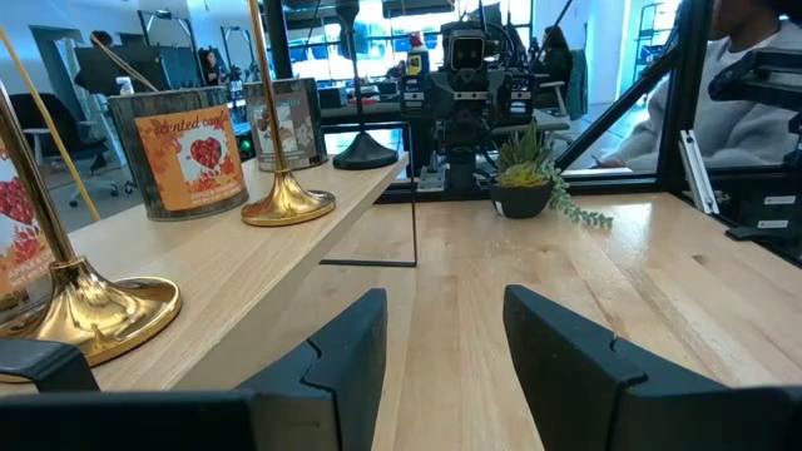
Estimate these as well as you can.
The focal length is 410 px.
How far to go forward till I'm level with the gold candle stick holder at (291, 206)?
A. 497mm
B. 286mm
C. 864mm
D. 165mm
D
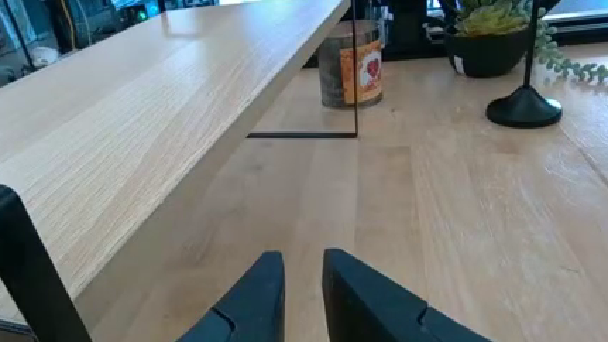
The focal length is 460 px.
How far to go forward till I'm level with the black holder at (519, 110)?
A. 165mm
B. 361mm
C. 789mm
B
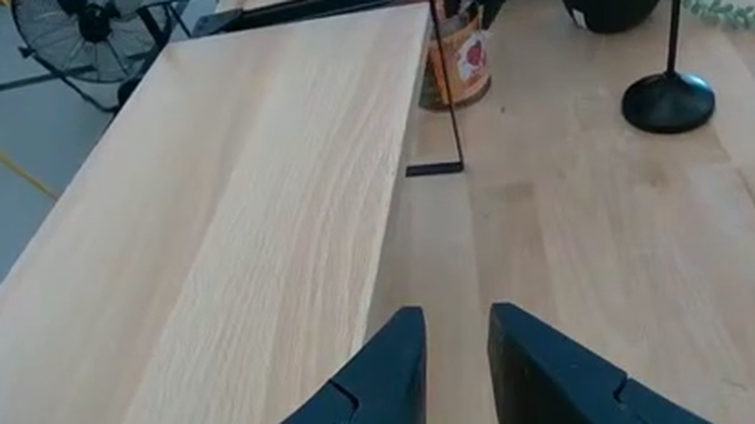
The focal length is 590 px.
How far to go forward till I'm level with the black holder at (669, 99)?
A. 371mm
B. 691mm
A
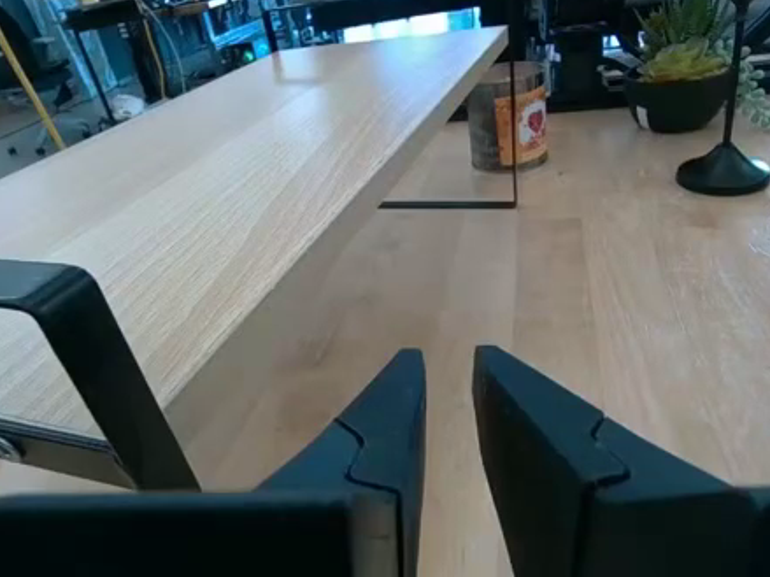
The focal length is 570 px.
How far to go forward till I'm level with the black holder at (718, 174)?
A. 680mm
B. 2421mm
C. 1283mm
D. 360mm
D
